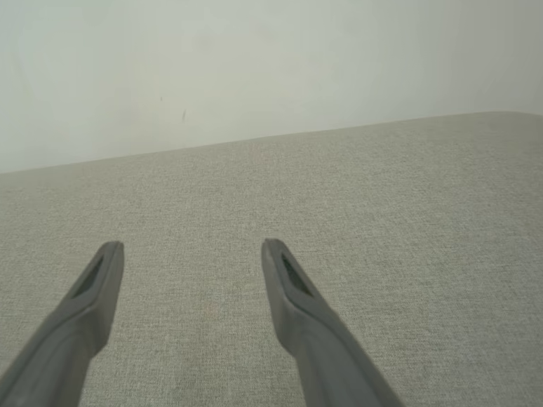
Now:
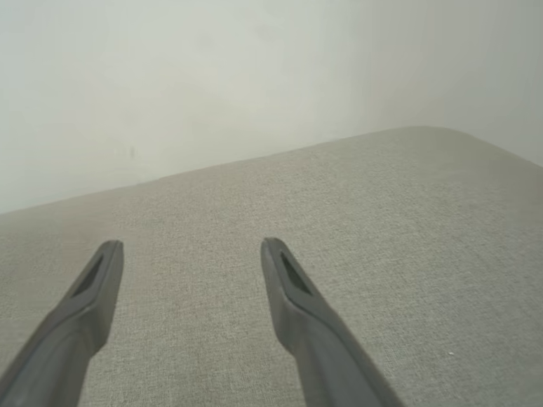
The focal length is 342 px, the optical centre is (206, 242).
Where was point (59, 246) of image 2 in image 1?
[108, 207]
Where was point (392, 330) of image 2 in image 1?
[497, 349]
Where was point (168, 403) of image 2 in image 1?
[226, 397]
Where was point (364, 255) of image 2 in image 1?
[462, 255]
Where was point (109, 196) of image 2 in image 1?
[161, 158]
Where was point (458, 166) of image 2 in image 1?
out of view
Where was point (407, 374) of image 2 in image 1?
[516, 404]
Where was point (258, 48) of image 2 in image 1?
[339, 6]
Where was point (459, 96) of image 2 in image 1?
out of view
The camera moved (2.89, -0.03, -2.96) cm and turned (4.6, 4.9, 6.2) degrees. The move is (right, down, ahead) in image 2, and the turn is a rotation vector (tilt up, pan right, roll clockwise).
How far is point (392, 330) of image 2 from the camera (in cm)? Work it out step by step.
Match in image 1: (497, 349)
Lens distortion: too large to triangulate
Depth ≈ 21.8 cm
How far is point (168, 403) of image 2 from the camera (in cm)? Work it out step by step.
Match in image 1: (226, 397)
Lens distortion: small
Corrected for the turn = (226, 397) rotated by (-4.6, -4.9, -6.2) degrees = (216, 429)
Disparity in x = 216 - 168 = 48 px
Pixels from centre = 216 - 206 = 10 px
Depth = (focal length · move right - pixels from centre · move ahead) / disparity = (342 · 2.89 - 10 · (-2.96)) / 48 = (988.38 - (-29.6)) / 48 = 1017.98 / 48 = 21.2 cm
